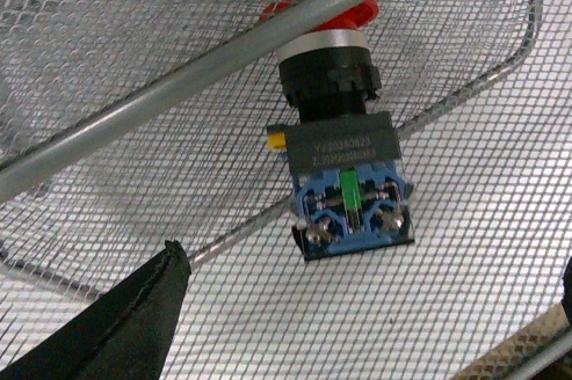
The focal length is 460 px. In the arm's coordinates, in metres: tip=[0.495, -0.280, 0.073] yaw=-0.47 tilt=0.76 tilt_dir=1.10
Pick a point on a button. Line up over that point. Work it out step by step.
Button: pixel (344, 170)
Where the gripper would land: (354, 254)
Gap right in the picture ≈ -0.004 m
Gap up in the picture ≈ 0.024 m
Picture right, in the arm's axes = (cos(yaw), sin(yaw)) = (cos(-0.47), sin(-0.47)) = (0.892, -0.453)
Picture up, in the arm's axes = (-sin(yaw), cos(yaw)) = (0.453, 0.892)
Move = gap right × picture right + gap up × picture up = -0.004 × (0.892, -0.453) + 0.024 × (0.453, 0.892) = (0.007, 0.023) m
Goal = tip + move = (0.495, -0.280) + (0.007, 0.023) = (0.502, -0.257) m
Distance to move = √(0.007² + 0.023²) = 0.024 m
Lined up to begin with (within 0.02 m)? 0.024 ≥ 0.02, so no
